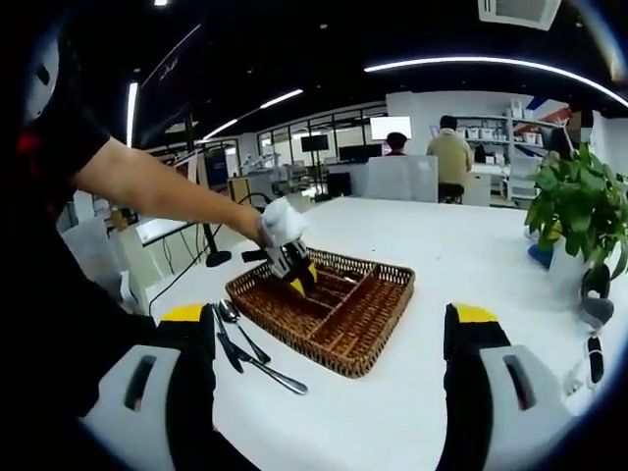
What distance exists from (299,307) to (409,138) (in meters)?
3.07

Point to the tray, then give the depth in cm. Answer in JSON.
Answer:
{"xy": [363, 324], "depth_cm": 33.5}

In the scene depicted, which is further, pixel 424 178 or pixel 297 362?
pixel 424 178

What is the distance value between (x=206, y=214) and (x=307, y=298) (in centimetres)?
24.0

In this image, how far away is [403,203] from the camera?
1.05 metres

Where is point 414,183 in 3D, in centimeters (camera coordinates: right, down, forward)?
(51.1, -20.3, 110.3)

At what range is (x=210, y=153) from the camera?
5368mm

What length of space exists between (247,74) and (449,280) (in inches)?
163.26

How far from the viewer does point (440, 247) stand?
1.829 ft

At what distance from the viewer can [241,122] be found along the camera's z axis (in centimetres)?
547.2

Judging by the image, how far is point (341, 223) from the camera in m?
0.88

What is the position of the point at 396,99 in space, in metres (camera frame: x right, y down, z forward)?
(1.940, -3.225, 4.738)

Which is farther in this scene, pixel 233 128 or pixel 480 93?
pixel 233 128

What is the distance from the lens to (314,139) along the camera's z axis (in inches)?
172.50

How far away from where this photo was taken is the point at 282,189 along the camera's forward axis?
585.2 cm

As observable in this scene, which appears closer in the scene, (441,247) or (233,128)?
(441,247)

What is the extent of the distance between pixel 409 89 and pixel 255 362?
236.27 inches

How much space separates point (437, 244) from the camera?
57.8 centimetres
